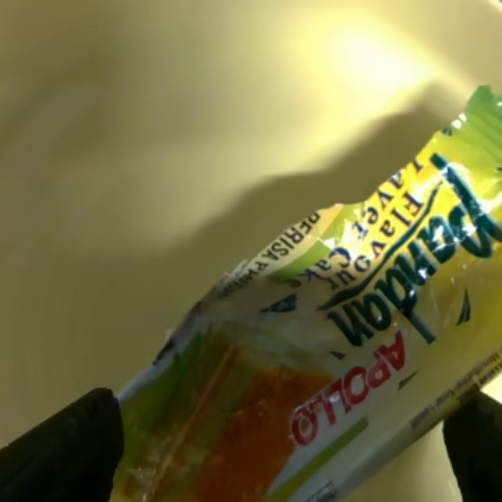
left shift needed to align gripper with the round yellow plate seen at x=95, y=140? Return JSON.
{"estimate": true}
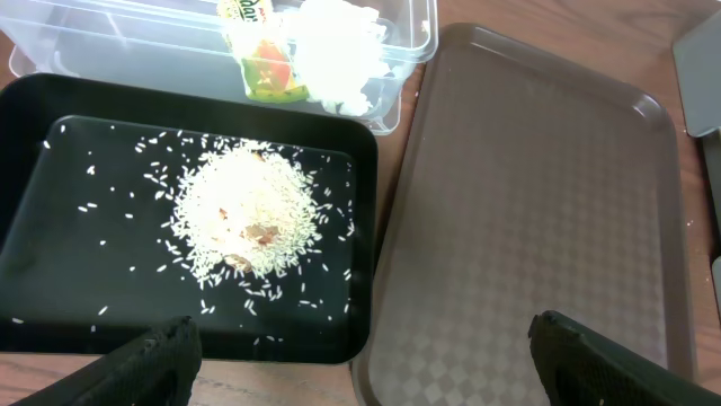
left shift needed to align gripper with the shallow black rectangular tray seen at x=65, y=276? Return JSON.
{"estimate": true}
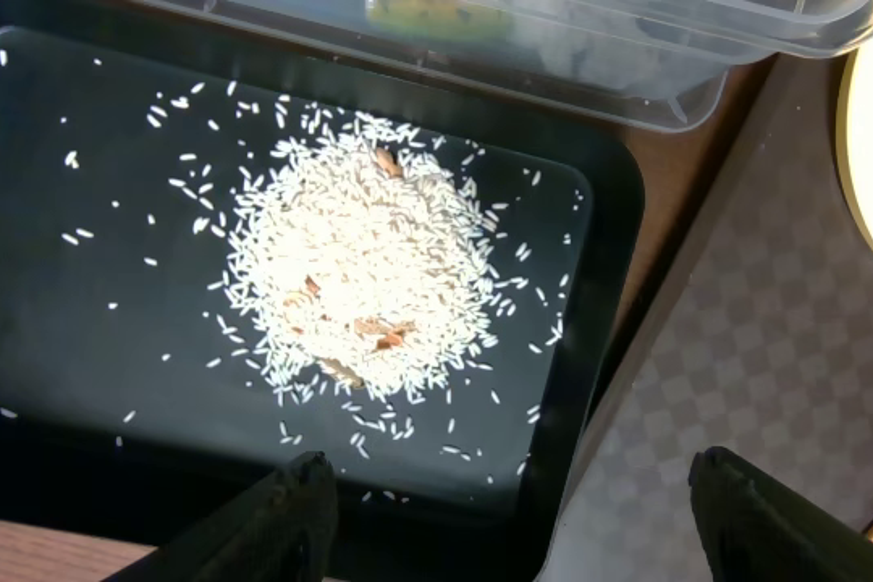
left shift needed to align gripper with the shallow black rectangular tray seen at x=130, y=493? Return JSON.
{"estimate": true}
